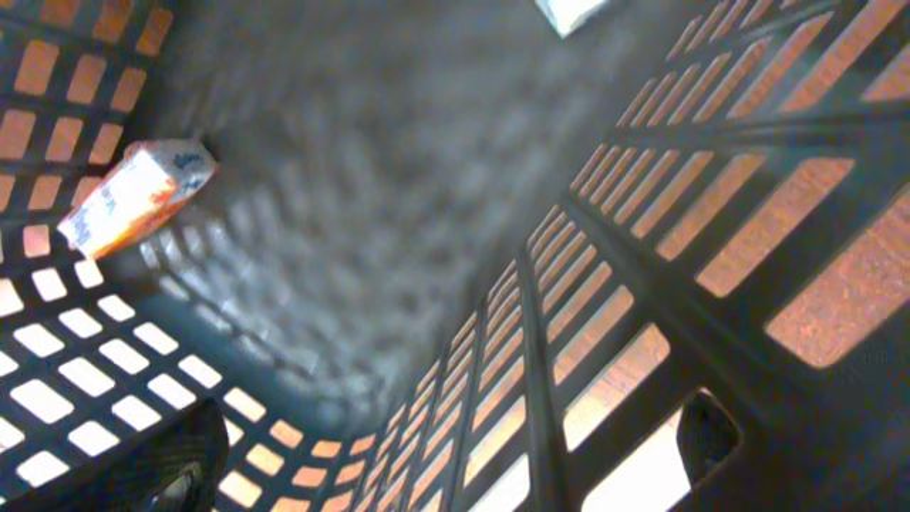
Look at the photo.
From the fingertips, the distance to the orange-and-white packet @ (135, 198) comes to 23.7 centimeters.
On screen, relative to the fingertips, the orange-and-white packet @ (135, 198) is higher.
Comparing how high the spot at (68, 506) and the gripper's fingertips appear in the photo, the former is lower.
